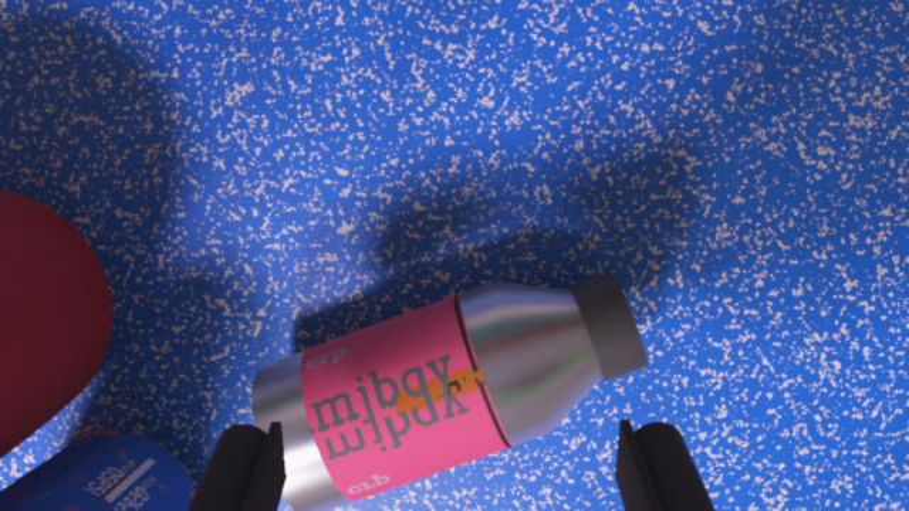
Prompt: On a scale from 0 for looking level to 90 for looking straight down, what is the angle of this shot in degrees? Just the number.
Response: 83

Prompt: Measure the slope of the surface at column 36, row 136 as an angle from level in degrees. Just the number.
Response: 0

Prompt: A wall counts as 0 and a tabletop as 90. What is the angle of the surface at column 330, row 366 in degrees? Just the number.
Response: 36

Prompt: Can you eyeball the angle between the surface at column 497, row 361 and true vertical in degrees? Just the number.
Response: 74

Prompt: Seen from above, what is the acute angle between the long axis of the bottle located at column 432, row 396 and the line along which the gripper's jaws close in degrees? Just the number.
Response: 20

